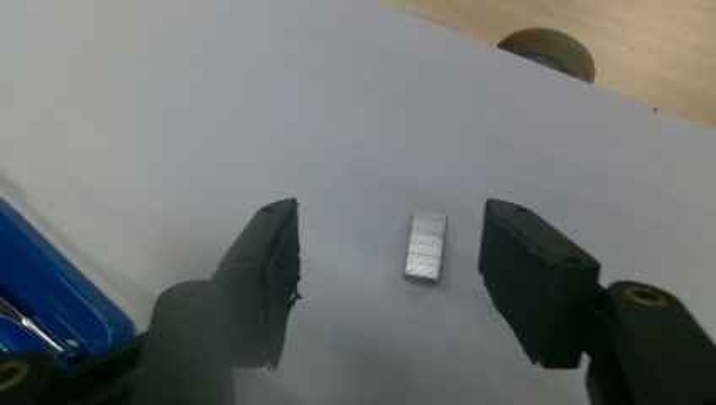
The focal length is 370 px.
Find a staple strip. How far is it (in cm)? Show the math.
Position in the image: (424, 245)
Opposite edges: (421, 278), (431, 212)
Apparent size = √((431 - 421)² + (278 - 212)²) = 67 px
Real size ≈ 2.5 cm
Depth = focal length · real size / apparent size = 370 · 2.5 / 67 = 13.8 cm
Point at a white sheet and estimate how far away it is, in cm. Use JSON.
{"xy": [169, 102], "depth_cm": 17.0}
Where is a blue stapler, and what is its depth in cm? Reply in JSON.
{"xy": [51, 296], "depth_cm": 13.0}
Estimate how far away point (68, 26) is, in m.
0.193
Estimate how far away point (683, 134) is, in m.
0.143
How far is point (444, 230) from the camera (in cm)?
13.6
